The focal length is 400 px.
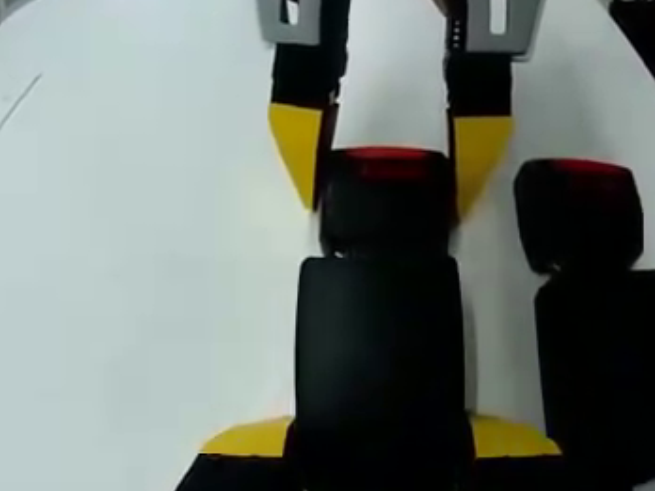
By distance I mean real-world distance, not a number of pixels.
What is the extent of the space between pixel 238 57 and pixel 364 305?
213 mm

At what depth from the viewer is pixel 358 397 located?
0.109m

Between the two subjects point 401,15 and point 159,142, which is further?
point 401,15

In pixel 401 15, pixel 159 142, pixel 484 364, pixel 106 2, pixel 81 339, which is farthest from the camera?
pixel 106 2

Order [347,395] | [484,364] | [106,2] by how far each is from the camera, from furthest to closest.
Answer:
[106,2], [484,364], [347,395]

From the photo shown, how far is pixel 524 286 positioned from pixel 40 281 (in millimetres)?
242

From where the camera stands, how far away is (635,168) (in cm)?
16.7

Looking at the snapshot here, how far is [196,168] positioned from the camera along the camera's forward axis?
20.2 cm

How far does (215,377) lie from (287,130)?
0.100 meters

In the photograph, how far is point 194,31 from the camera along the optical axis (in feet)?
0.947

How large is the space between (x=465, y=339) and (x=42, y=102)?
0.381 meters

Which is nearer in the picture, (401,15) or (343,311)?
(343,311)

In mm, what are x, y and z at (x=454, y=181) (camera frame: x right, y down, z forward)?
(50, -25, 152)

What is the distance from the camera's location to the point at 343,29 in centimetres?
14.3

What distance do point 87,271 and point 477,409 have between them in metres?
0.188

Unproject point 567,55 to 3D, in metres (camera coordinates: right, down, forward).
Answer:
(0.164, -0.133, 0.220)

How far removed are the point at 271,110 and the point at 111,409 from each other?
5.54 inches

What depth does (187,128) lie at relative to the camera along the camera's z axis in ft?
0.723

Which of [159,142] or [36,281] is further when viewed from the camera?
[159,142]

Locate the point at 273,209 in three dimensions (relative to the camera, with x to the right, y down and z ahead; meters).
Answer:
(-0.025, -0.016, 0.181)

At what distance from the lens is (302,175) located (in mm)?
164

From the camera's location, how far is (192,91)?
24.0 centimetres

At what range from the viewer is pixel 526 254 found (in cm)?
14.9
